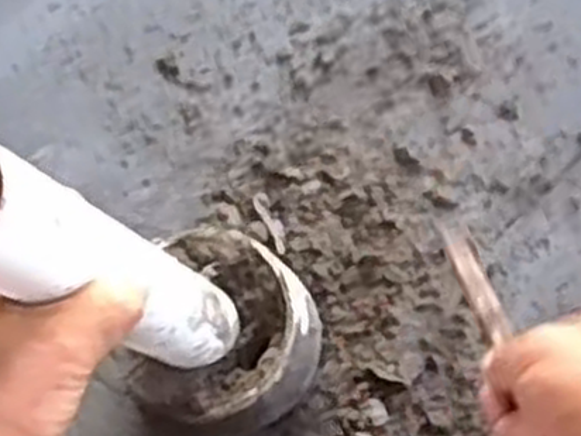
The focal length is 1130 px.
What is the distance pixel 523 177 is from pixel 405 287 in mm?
105

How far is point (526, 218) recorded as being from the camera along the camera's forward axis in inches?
28.40

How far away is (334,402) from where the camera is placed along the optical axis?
27.32 inches

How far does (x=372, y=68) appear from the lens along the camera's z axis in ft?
2.511

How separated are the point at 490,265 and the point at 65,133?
29.1 centimetres

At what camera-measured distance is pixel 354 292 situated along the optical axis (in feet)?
2.346

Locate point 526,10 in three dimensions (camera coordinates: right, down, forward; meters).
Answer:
(0.162, -0.142, 0.770)

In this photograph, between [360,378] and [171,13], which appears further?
[171,13]

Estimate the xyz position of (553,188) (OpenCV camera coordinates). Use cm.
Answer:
(17.0, -1.9, 72.7)

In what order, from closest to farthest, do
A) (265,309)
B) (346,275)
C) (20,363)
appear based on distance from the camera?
(20,363) < (265,309) < (346,275)

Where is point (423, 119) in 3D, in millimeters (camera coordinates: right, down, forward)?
(88, -65, 744)

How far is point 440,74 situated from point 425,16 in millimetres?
47

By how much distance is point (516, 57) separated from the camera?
0.759 metres

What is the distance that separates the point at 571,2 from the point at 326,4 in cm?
16.8

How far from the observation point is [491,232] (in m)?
0.721

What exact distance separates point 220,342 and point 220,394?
3.1 centimetres

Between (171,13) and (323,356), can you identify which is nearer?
(323,356)

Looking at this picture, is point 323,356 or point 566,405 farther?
point 323,356

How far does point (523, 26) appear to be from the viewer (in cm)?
76.7

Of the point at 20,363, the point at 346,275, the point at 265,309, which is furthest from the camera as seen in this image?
the point at 346,275

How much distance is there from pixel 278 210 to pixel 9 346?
30.6cm

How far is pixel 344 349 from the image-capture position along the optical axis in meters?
0.704

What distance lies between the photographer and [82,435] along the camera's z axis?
703mm
